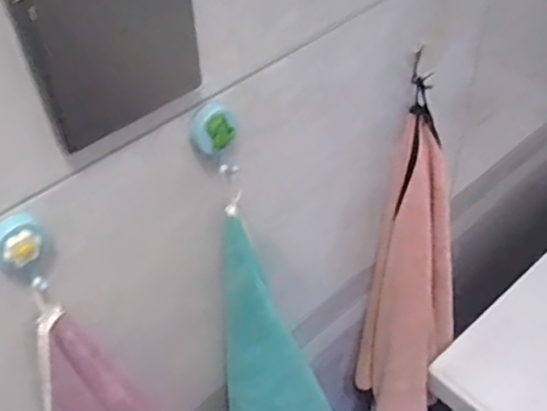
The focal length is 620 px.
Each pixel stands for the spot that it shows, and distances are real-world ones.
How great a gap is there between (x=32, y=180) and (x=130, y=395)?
0.18 meters

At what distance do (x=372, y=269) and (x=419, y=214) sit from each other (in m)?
0.08

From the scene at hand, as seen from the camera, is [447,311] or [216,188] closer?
[216,188]

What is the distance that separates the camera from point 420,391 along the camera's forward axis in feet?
2.36

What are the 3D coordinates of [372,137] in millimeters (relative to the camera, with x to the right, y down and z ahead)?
(84, -57, 532)

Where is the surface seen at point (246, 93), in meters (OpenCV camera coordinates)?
(-0.017, -0.071, 0.394)

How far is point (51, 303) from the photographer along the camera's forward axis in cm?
35.4

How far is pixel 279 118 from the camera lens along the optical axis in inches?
16.96

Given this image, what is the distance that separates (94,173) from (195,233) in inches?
3.94

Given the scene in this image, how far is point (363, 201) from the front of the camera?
57.8 centimetres

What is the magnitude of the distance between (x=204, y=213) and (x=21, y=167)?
5.42 inches

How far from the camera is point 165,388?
0.48 metres

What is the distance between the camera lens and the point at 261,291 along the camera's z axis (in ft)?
1.50

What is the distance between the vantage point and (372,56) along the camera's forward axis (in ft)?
1.59

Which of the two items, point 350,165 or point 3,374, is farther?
point 350,165

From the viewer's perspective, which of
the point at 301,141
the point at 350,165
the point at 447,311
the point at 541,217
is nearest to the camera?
the point at 301,141

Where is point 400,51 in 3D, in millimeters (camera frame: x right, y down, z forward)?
(100, -121, 494)

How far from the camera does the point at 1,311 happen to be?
0.34 m

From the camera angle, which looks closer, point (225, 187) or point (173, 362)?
point (225, 187)

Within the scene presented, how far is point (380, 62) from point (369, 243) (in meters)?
0.20

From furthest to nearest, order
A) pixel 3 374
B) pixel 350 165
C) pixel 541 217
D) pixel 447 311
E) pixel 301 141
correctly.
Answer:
1. pixel 541 217
2. pixel 447 311
3. pixel 350 165
4. pixel 301 141
5. pixel 3 374

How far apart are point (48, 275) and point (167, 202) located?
0.280 feet

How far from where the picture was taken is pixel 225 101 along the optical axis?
380 millimetres
